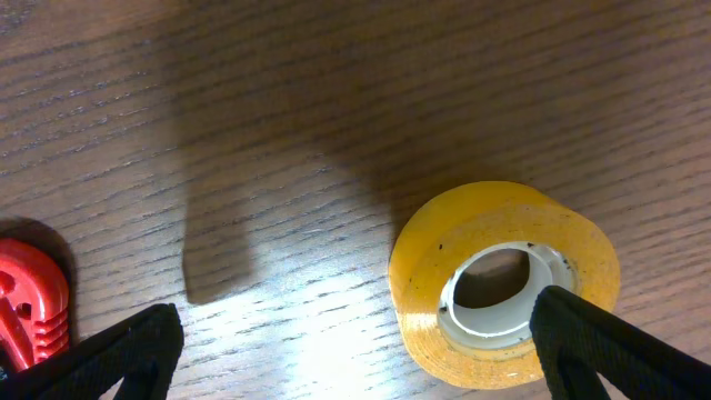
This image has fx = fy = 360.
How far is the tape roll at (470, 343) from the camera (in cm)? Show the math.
Real span ≈ 5.2 cm
Opposite edges: (413, 357), (567, 209)
Span in pixels = √((567 - 413)² + (357 - 209)²) = 214 px
Depth = focal length × real span / span in pixels = 360 × 5.2 / 214 = 8.7 cm
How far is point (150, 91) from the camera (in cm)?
8.7
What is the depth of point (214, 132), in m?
0.091
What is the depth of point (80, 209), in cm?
9.6
